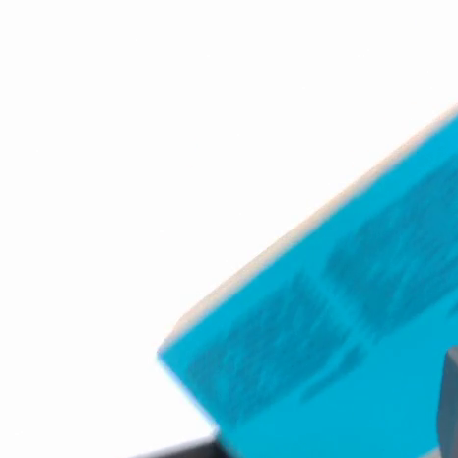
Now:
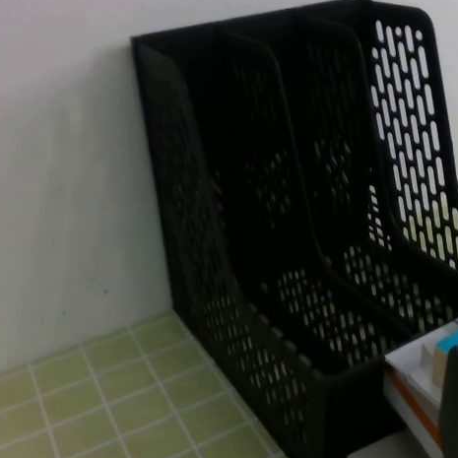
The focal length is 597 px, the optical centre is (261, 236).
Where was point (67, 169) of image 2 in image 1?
out of view
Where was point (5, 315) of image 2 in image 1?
out of view
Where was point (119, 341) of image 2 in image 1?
out of view
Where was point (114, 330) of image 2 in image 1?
out of view
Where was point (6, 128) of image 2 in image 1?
out of view
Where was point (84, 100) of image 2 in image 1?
out of view
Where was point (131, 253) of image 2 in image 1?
out of view
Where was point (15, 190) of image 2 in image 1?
out of view
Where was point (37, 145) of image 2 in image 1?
out of view
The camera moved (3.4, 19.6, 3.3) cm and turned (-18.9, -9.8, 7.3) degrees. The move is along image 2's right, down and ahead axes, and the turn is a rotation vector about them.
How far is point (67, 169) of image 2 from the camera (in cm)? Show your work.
Match in image 1: out of view, so can't triangulate
Depth by eye ≈ 53.6 cm
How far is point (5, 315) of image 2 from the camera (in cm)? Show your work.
Match in image 1: out of view, so can't triangulate
Depth by eye ≈ 56.4 cm
